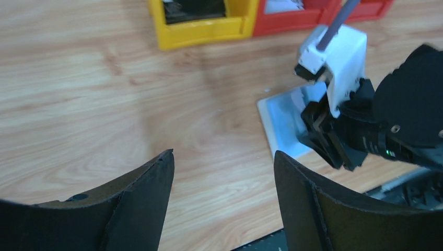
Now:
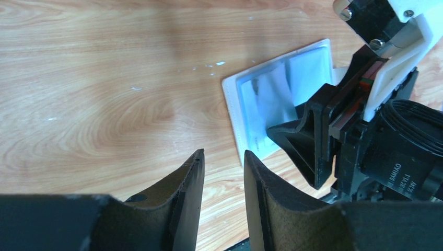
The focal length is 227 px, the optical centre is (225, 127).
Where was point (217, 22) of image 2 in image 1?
[249, 70]
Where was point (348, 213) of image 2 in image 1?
on the gripper
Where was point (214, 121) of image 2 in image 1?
[254, 130]
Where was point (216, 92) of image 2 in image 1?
[253, 112]
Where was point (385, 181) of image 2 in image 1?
moved
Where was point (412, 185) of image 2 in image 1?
moved
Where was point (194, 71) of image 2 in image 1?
[238, 100]
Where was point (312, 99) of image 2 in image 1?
moved
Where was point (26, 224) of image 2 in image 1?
on the gripper
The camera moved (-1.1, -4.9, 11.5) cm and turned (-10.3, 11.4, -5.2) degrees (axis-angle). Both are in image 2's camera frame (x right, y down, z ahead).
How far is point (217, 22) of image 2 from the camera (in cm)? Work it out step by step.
Match in image 1: (249, 70)
Lens distortion: small
Without the rotation = (249, 70) rotated by (10.3, -11.4, 5.2) degrees = (211, 25)
Shift in x = 211 − 217 = -6 px, too small to triangulate
Estimated depth ≈ 20.0 cm
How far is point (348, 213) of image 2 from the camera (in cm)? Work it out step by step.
Match in image 1: it moves with the camera, so can't triangulate
Estimated depth ≈ 3.2 cm
